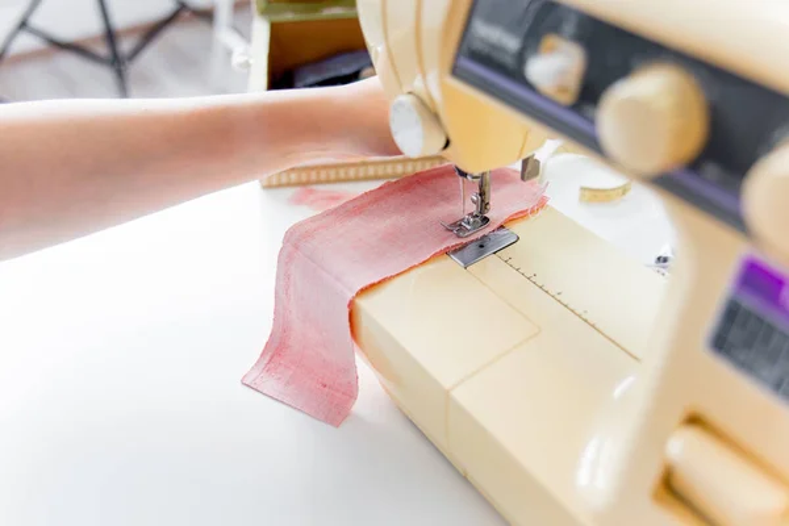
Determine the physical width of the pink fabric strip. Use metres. 0.058 meters
